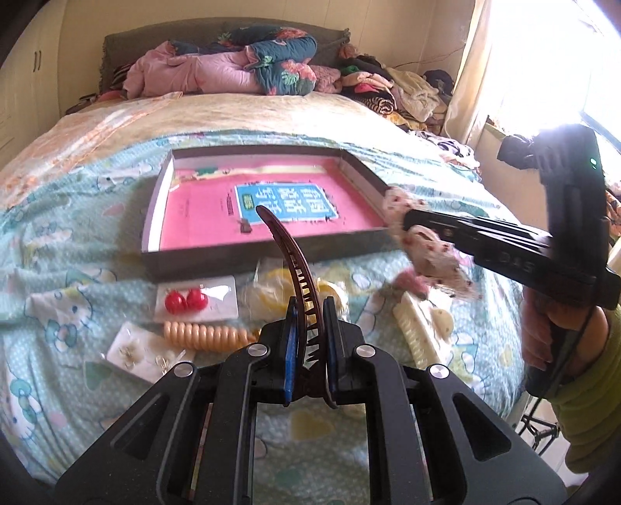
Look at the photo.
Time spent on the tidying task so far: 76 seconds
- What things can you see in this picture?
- A bed with a patterned sheet, a shallow pink-lined box, small accessories on cards, a dark hair clip, piled clothes and bedding, a headboard, a curtain, two black grippers and a person's hand.
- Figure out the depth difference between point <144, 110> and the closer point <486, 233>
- 54.3 centimetres
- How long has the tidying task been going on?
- 76 seconds
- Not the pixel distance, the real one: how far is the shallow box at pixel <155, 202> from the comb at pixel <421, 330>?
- 29.0 centimetres
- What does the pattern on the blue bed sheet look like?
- It is light blue with small dots and cartoon characters printed on it.
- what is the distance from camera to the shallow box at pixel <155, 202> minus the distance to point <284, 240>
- 9.5 centimetres
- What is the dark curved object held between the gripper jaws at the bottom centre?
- A toothed hair clip
